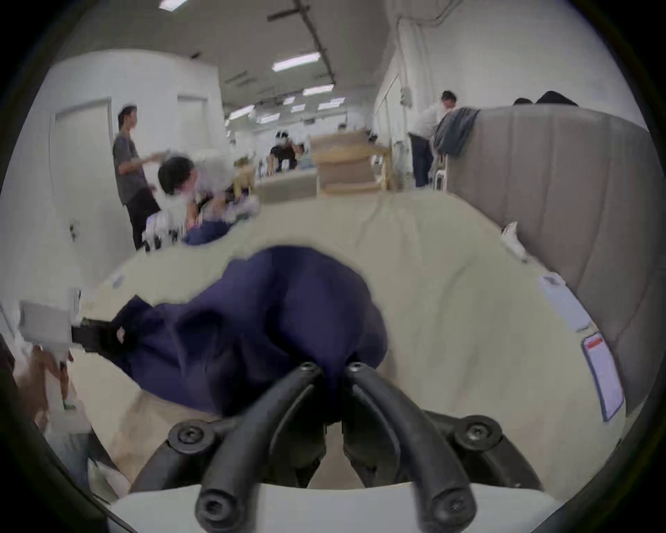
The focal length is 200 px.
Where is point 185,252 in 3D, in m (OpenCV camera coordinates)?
(-0.600, -0.059, 0.654)

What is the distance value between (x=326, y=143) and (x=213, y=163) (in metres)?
0.708

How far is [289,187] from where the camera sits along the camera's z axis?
1.926 m

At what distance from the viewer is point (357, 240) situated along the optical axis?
1.594 feet

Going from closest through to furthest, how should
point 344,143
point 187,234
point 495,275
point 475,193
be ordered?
point 495,275, point 475,193, point 187,234, point 344,143

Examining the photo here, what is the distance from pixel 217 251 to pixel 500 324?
742mm

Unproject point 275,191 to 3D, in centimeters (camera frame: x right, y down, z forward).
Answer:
(-61.8, -80.9, 195.9)

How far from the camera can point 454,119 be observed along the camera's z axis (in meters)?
0.503

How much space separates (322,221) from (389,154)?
1.030 metres

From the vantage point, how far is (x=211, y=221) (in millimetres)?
666

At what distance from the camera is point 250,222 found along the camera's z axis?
785mm

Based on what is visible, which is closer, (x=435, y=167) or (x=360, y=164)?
(x=360, y=164)

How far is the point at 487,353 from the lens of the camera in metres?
0.186

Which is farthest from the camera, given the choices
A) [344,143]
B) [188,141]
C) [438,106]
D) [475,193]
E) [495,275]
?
[188,141]

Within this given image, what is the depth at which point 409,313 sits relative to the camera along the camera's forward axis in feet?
0.892

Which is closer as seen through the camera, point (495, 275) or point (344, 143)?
point (495, 275)

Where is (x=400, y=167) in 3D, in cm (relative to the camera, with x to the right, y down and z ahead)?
(163.6, -242.2, 422.2)

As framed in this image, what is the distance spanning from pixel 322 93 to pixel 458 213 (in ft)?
25.584

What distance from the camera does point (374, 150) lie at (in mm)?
1069

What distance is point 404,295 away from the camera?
11.94 inches

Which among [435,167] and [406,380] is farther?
[435,167]

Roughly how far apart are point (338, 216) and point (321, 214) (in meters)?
0.070

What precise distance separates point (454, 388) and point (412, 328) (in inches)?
4.01
